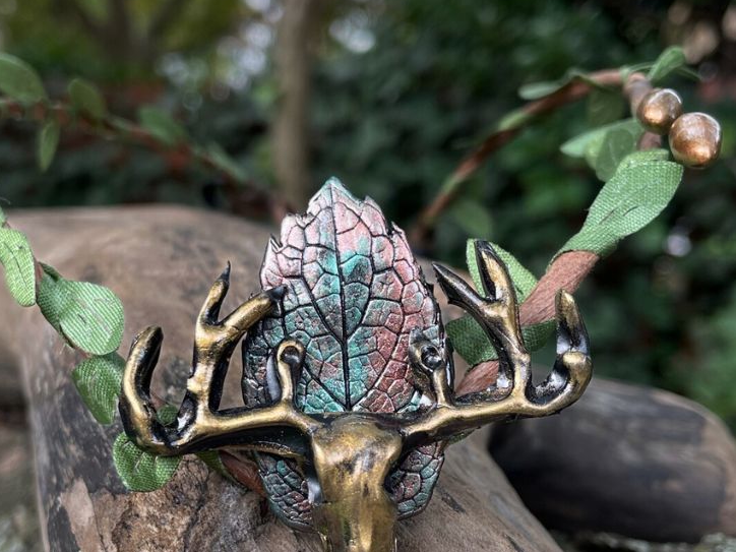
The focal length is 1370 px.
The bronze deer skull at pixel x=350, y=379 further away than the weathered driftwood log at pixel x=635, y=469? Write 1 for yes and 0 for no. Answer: 0
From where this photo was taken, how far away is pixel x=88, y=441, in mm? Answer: 288 mm
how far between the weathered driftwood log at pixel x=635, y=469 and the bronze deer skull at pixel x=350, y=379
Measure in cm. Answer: 15.9 cm
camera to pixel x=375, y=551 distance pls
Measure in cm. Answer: 24.0 cm
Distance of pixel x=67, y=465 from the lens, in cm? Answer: 28.9 cm
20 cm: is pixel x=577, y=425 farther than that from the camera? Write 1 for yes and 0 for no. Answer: 1
